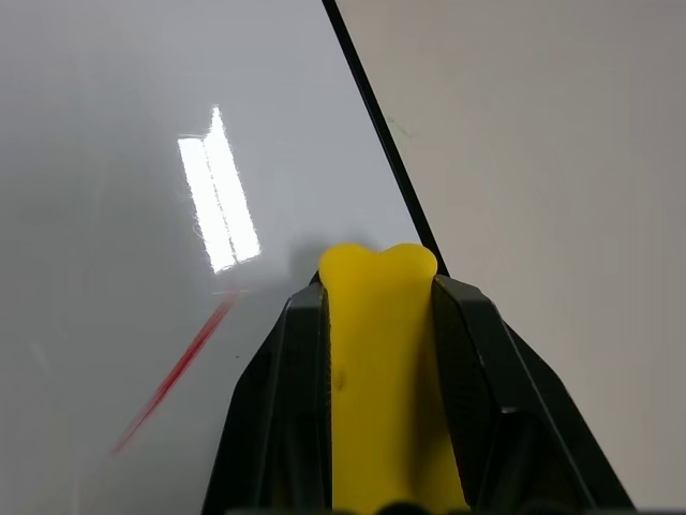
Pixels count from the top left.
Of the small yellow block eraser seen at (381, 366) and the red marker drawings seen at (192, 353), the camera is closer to the small yellow block eraser.
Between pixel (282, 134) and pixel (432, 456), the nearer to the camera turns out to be pixel (432, 456).
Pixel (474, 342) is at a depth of 7 cm.
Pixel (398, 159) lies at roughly 13 cm from the camera.
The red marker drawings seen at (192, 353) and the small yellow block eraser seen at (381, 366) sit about 5 cm from each other.
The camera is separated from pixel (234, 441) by 6 cm.
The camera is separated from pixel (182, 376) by 11 cm.
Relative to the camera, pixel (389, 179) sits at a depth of 13 cm.
